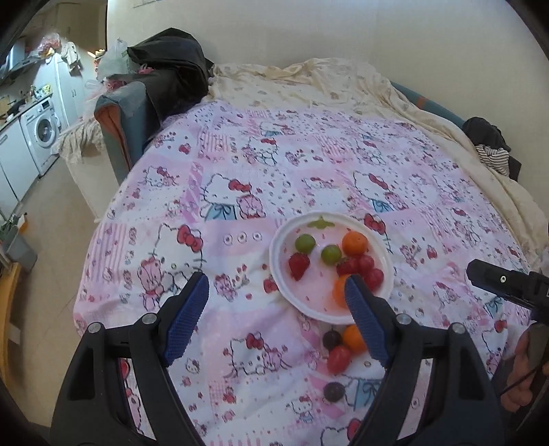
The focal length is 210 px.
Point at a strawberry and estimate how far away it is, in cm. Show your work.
Position in the image: (298, 263)
Edge pixels: (291, 275), (304, 254)
Size in the image = sqrt((304 - 291)^2 + (275 - 254)^2) = 25 px
Real size ≈ 3.5 cm
Distance from the camera = focal length * real size / size in the image = 210 * 3.5 / 25 = 29.4 cm
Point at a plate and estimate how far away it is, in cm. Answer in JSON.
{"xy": [309, 294], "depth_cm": 28.0}
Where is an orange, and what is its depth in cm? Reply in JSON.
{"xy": [355, 242], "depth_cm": 31.6}
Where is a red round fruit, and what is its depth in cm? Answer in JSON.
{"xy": [340, 356], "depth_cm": 19.3}
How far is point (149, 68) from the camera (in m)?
0.699
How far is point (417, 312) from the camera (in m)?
0.253
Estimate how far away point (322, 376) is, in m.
0.191
